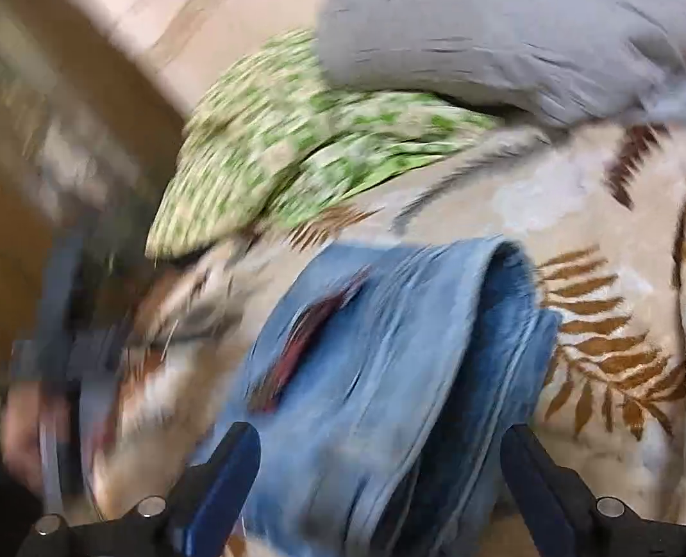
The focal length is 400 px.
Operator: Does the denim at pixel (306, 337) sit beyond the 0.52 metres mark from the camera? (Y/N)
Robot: N
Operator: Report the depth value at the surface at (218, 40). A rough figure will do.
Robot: Roughly 102 centimetres from the viewpoint.
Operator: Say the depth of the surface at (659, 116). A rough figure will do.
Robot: Close to 26 centimetres.
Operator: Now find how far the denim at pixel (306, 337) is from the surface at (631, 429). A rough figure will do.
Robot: Best guess: 20 centimetres.
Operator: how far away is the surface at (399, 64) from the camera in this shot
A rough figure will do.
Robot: 45 centimetres, roughly.
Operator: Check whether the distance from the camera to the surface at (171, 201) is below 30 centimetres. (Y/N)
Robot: N
